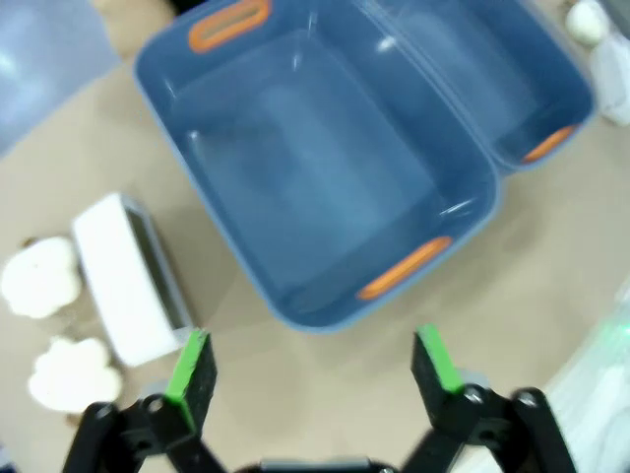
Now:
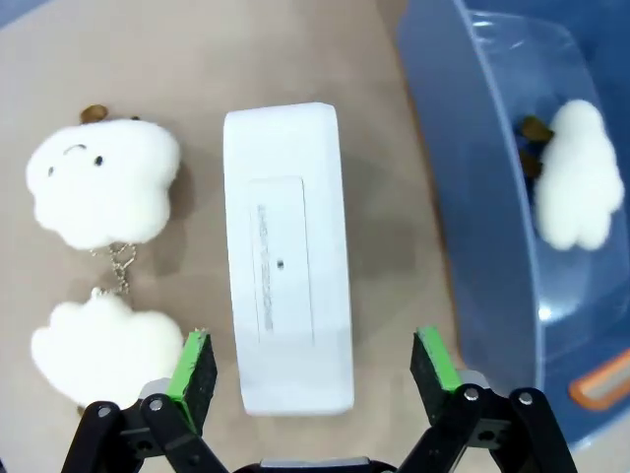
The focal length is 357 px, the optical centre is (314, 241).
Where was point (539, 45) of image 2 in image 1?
[285, 64]
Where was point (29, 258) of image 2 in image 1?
[19, 341]
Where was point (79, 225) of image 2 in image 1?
[35, 302]
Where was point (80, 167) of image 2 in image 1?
[26, 271]
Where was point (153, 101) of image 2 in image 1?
[57, 222]
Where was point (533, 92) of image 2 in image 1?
[282, 103]
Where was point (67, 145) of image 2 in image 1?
[17, 263]
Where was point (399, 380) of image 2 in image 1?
[250, 338]
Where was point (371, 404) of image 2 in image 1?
[239, 361]
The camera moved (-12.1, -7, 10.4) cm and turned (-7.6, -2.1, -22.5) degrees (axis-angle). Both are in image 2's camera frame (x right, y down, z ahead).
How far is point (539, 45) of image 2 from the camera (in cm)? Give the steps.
Same point in image 1: (285, 64)
Lens distortion: too large to triangulate
Depth by eye ≈ 22.2 cm
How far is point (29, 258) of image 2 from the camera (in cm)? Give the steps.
Same point in image 1: (19, 341)
Lens distortion: too large to triangulate
Depth by eye ≈ 19.3 cm
